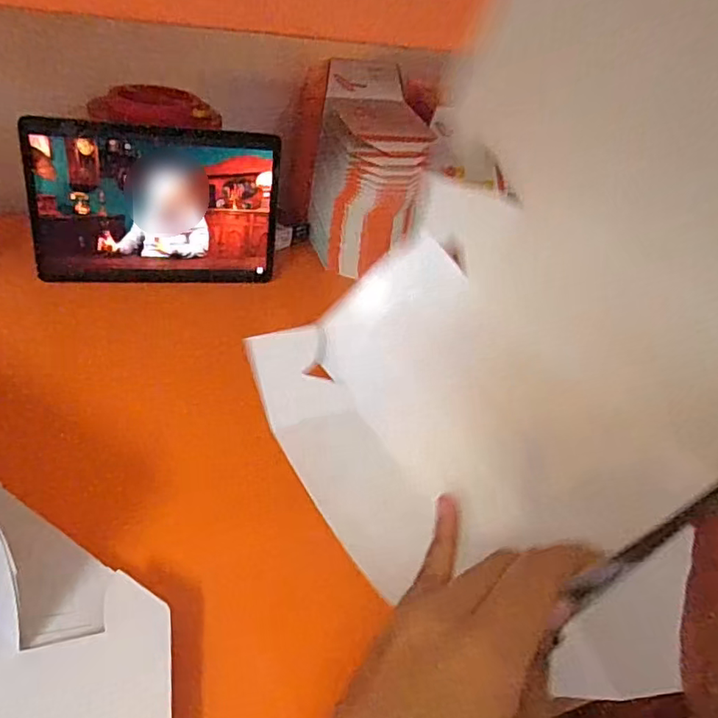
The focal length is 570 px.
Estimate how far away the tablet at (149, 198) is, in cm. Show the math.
Edge pixels: (25, 192), (279, 192)
Real span: about 27.1 cm
Span in pixels = 279 - 25 = 254 px
Distance = focal length * real span / span in pixels = 570 * 27.1 / 254 = 60.8 cm
